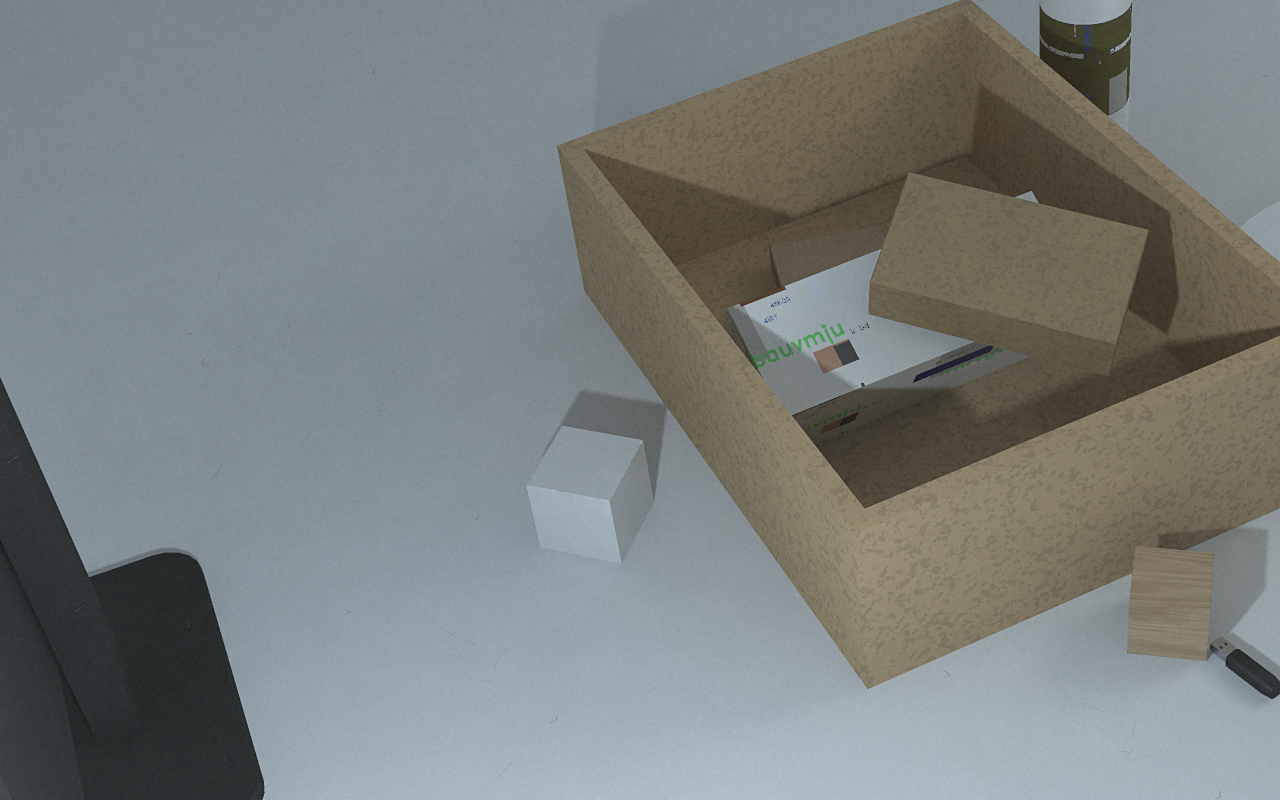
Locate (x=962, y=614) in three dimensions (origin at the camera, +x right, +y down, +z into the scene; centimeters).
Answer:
(17.3, 11.5, 112.1)

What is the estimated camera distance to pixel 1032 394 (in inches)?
50.22

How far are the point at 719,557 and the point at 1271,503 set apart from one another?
31.3cm

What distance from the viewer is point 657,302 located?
4.072 feet

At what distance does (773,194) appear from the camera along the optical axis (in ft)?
4.636

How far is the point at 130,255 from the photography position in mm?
1511

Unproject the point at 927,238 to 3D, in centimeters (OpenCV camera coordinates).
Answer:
(16.5, -9.3, 120.2)

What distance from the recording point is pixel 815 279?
4.027 ft

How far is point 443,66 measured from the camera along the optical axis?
64.77 inches

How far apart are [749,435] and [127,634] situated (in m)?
0.380

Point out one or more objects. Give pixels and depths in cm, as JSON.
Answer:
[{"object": "box", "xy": [1007, 272], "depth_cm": 118.6}, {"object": "plug", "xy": [1246, 668], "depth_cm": 109.1}]

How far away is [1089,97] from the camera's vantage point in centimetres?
140.3

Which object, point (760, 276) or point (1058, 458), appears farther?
point (760, 276)

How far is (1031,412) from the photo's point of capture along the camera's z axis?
4.147 feet

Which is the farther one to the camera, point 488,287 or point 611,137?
point 488,287

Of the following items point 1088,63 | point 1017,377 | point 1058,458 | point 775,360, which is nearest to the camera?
point 1058,458

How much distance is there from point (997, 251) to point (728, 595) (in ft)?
0.817

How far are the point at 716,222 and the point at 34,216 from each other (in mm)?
528
